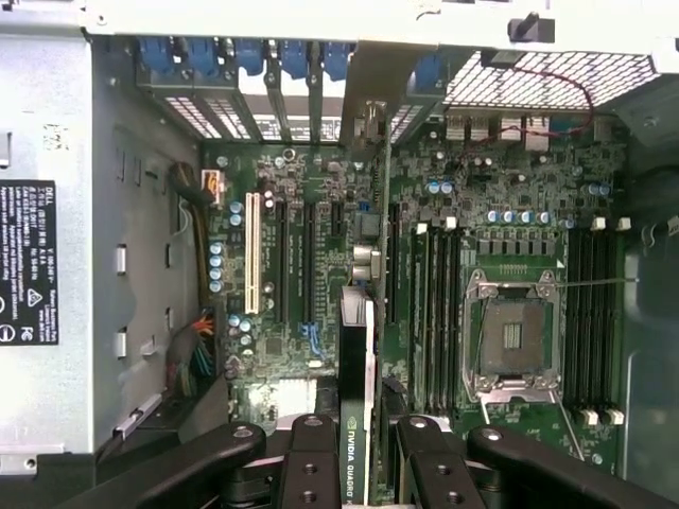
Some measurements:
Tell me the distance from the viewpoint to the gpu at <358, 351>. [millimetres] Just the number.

132

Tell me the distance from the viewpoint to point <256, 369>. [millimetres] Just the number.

312

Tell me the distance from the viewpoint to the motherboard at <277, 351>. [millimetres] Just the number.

312

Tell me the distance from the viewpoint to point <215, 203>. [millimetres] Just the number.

289

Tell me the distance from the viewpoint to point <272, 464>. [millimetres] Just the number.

95

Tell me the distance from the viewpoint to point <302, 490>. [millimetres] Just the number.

76

